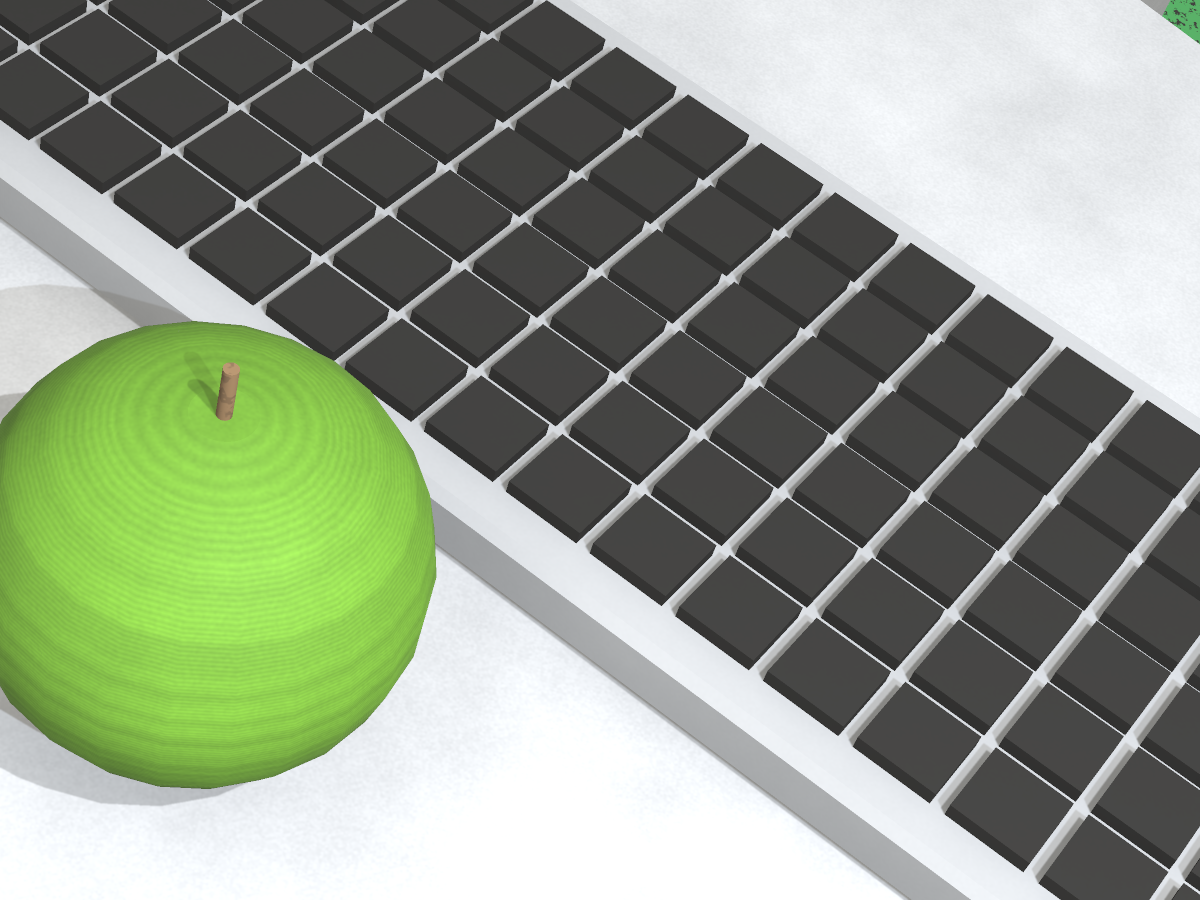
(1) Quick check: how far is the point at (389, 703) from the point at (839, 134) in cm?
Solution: Roughly 18.9 cm.
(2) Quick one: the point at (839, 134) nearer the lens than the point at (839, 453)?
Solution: Nope.
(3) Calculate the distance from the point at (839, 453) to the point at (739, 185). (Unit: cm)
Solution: Looks like 7.0 cm.
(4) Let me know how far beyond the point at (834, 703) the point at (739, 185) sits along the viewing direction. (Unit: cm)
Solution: The point at (739, 185) sits 8.0 cm further back.
